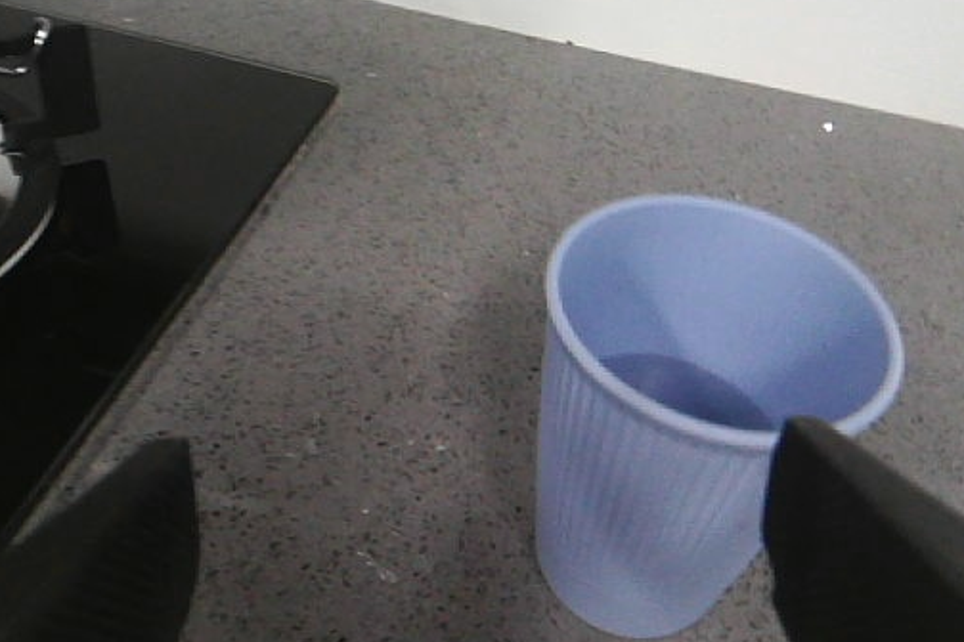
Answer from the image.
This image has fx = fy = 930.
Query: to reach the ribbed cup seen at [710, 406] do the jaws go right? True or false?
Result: True
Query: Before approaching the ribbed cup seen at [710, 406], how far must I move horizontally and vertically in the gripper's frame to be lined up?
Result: Move 6.5 centimetres right and 6.7 centimetres down.
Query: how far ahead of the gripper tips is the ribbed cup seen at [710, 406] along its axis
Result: 13.4 centimetres more.
